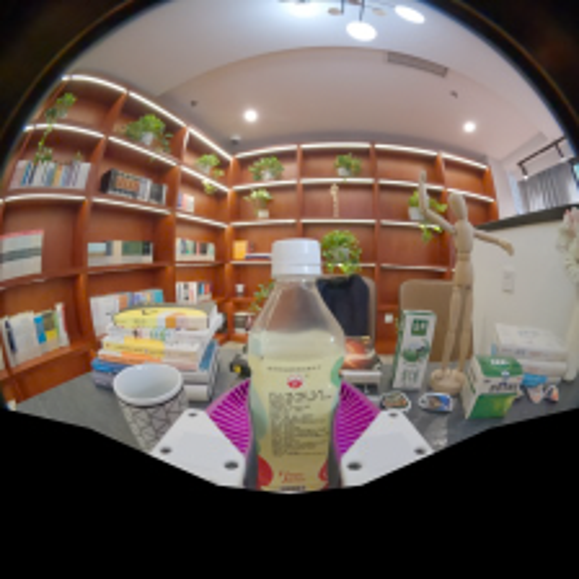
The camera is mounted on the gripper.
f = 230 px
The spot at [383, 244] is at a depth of 216.4 cm.
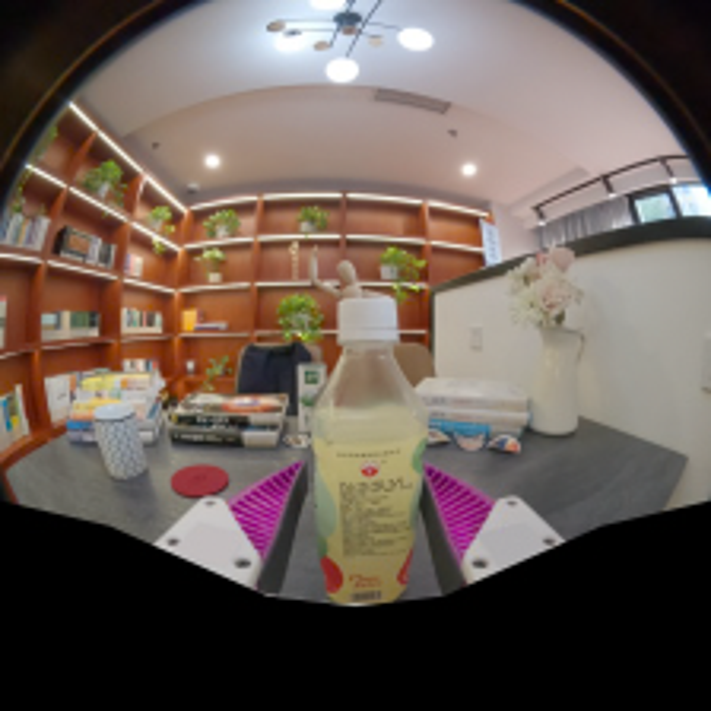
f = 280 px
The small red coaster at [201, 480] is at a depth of 30.4 cm.
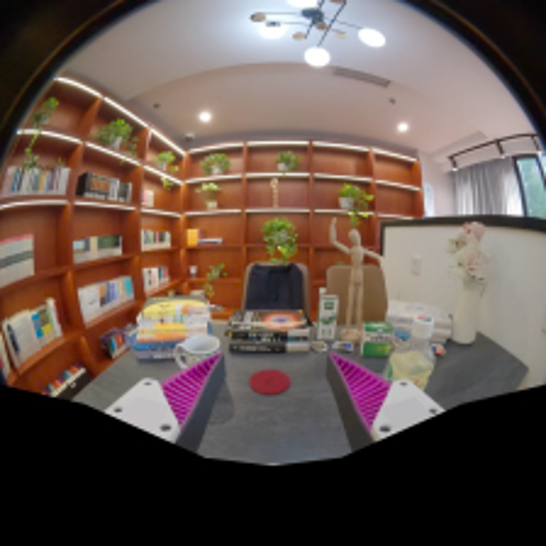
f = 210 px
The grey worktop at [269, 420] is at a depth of 30.7 cm.
